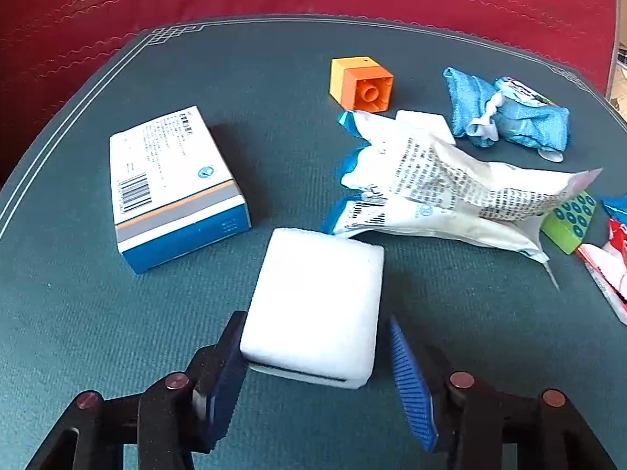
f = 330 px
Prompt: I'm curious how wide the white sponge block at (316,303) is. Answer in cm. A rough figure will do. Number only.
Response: 4

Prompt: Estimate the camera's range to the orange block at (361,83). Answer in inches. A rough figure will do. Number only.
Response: 8

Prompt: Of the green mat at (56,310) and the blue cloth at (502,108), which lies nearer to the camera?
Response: green mat

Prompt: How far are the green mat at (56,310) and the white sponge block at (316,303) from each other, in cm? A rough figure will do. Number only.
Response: 14

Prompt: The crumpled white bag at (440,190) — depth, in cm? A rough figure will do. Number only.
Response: 13

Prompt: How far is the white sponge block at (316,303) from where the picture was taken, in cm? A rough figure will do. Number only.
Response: 11

